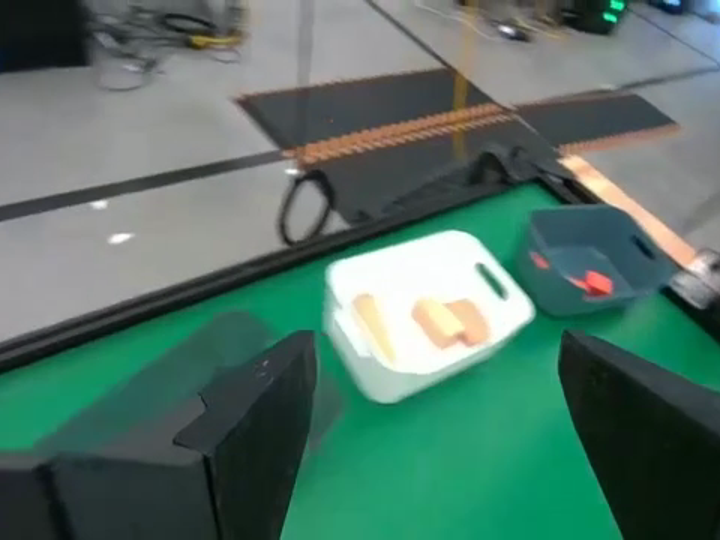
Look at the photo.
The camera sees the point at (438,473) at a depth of 45 centimetres.
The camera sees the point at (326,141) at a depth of 217 centimetres.
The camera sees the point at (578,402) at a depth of 10 centimetres.
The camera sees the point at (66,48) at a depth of 215 centimetres.
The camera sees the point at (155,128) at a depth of 201 centimetres.
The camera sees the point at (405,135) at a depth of 232 centimetres.
